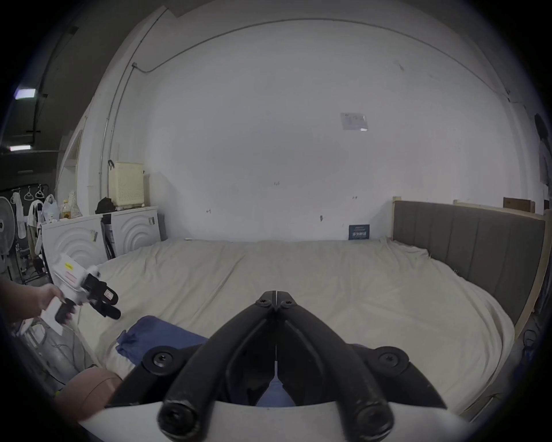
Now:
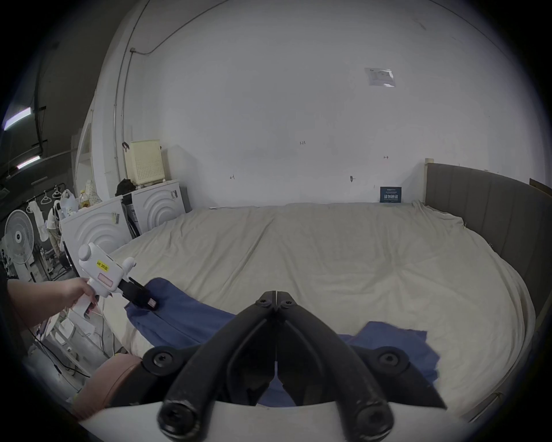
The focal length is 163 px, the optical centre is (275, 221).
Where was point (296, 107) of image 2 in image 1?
[276, 146]
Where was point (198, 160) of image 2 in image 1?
[178, 189]
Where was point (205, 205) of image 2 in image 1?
[181, 235]
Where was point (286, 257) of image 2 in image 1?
[255, 295]
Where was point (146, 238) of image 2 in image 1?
[121, 261]
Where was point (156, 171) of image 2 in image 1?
[136, 195]
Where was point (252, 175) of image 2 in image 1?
[228, 210]
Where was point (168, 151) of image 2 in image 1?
[150, 177]
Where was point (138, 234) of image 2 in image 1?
[113, 256]
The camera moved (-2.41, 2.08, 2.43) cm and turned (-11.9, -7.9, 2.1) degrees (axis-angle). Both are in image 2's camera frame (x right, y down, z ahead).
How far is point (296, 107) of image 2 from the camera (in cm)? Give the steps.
Same point in image 1: (276, 146)
Lens distortion: too large to triangulate
Depth by eye ~ 104.5 cm
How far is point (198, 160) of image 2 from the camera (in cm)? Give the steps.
Same point in image 1: (178, 189)
Lens distortion: too large to triangulate
Depth by eye ~ 145.9 cm
